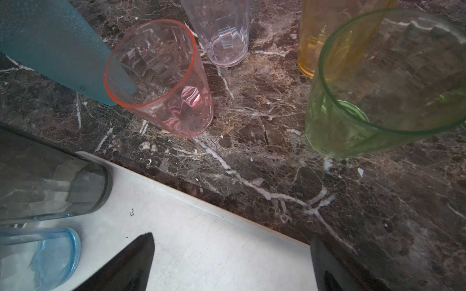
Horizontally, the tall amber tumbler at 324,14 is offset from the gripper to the right.
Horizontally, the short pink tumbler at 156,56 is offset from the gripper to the left.
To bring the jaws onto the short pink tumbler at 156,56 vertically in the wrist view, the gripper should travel nine centimetres up.
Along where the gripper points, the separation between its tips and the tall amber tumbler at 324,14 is eleven centimetres.
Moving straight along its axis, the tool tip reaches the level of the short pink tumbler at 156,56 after thirteen centimetres.
